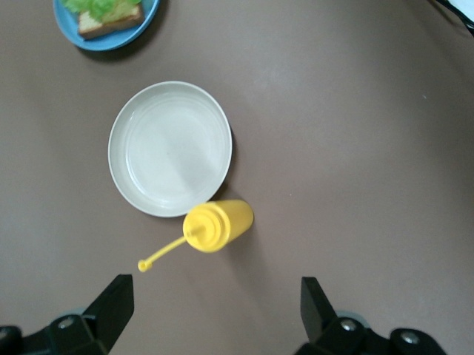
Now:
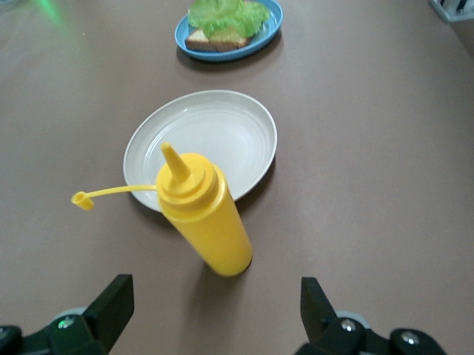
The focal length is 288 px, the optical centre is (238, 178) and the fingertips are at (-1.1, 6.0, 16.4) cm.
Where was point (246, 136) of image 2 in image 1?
[197, 116]
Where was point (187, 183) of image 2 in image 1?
[207, 235]
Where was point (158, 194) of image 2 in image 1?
[193, 247]
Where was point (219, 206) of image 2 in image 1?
[230, 231]
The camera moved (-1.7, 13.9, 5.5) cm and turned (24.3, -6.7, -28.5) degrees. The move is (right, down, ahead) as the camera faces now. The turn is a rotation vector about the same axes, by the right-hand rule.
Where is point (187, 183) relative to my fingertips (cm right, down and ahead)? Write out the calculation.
Match in image 1: (207, 235)
Lens distortion: small
With the camera's turn undone = (207, 235) rotated by (-24.3, 6.7, 28.5) degrees = (176, 357)
Shift in y = 357 − 183 = 174 px
Pixels from centre = 357 − 178 = 179 px
Depth = (focal length × move down − pixels from centre × move ahead) / shift = (288 × 13.9 − 179 × 5.5) / 174 = (4003.2 − 984.5) / 174 = 3018.7 / 174 = 17.3 cm
Right of the camera = (x − centre x) × depth / focal length = (187 − 238) × 17.3 / 288 = -3.1 cm
Down from the camera = (y − centre y) × depth / focal length = (183 − 178) × 17.3 / 288 = 0.3 cm
Offset = (right, down, depth) − fingertips = (-3.1, 0.3, 17.3) − (-1.1, 6.0, 16.4) = (-2.0, -5.7, 0.9) cm
Between the fingers? no
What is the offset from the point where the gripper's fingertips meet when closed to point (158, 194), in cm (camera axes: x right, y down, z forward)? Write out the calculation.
Match in image 1: (193, 247)
Lens distortion: small
With the camera's turn undone = (193, 247) rotated by (-24.3, 6.7, 28.5) degrees = (155, 362)
Shift in y = 362 − 194 = 168 px
Pixels from centre = 362 − 178 = 184 px
Depth = (focal length × move down − pixels from centre × move ahead) / shift = (288 × 13.9 − 184 × 5.5) / 168 = (4003.2 − 1012) / 168 = 2991.2 / 168 = 17.8 cm
Right of the camera = (x − centre x) × depth / focal length = (158 − 238) × 17.8 / 288 = -4.9 cm
Down from the camera = (y − centre y) × depth / focal length = (194 − 178) × 17.8 / 288 = 1.0 cm
Offset = (right, down, depth) − fingertips = (-4.9, 1.0, 17.8) − (-1.1, 6.0, 16.4) = (-3.8, -5.0, 1.4) cm
Between the fingers? no
